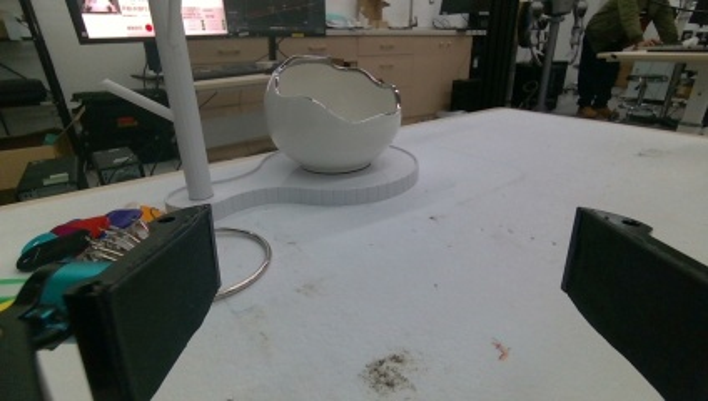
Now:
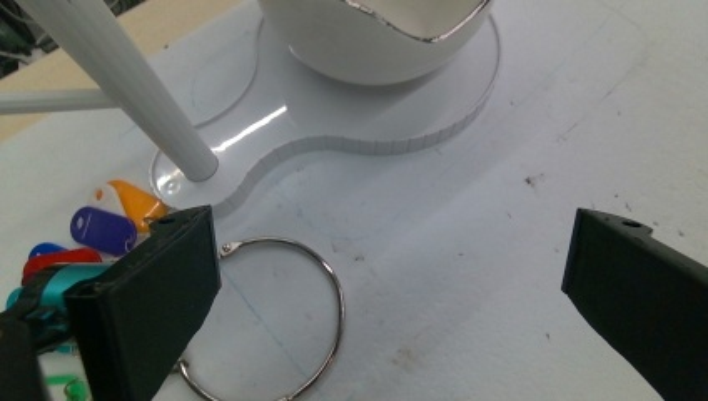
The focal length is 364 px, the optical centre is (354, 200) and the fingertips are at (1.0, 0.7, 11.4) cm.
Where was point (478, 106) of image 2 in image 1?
[396, 181]
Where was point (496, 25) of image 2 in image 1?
[418, 160]
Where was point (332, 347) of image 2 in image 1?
[253, 275]
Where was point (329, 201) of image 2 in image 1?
[282, 220]
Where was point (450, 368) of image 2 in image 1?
[344, 297]
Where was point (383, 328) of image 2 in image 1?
[296, 274]
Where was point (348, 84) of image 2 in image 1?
[315, 173]
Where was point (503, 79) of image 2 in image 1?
[421, 182]
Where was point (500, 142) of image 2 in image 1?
[414, 204]
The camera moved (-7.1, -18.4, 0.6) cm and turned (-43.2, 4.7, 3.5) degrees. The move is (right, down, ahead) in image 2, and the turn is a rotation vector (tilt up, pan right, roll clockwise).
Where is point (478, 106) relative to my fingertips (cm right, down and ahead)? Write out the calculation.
In image 1: (396, 181)
Lens distortion: small
Corrected for the turn = (396, 181) rotated by (43.2, -4.7, -3.5) degrees = (363, -181)
Disparity in y = -181 - 106 = -287 px
Pixels from centre = -181 - 200 = -381 px
Depth = (focal length * move down - pixels from centre * move ahead) / disparity = (364 * (-18.4) - (-381) * 0.6) / (-287) = (-6697.6 - (-228.6)) / (-287) = -6469 / (-287) = 22.5 cm
Right of the camera = (x - centre x) * depth / focal length = (478 - 354) * 22.5 / 364 = 7.7 cm
Down from the camera = (y - centre y) * depth / focal length = (106 - 200) * 22.5 / 364 = -5.8 cm
From the fingertips = (right, down, depth) - fingertips = (7.7, -5.8, 22.5) - (1.0, 0.7, 11.4) = (6.7, -6.5, 11.1) cm
Would the fingertips close on that exact spot? no
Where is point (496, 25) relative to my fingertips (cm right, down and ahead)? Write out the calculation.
In image 1: (418, 160)
Lens distortion: small
Corrected for the turn = (418, 160) rotated by (43.2, -4.7, -3.5) degrees = (396, -228)
Disparity in y = -228 - 25 = -253 px
Pixels from centre = -228 - 200 = -428 px
Depth = (focal length * move down - pixels from centre * move ahead) / disparity = (364 * (-18.4) - (-428) * 0.6) / (-253) = (-6697.6 - (-256.8)) / (-253) = -6440.8 / (-253) = 25.5 cm
Right of the camera ≈ 10.1 cm
Down from the camera ≈ -12.4 cm
From the fingertips = (right, down, depth) - fingertips = (10.1, -12.4, 25.5) - (1.0, 0.7, 11.4) = (9.1, -13.1, 14.1) cm
Would the fingertips close on that exact spot? no
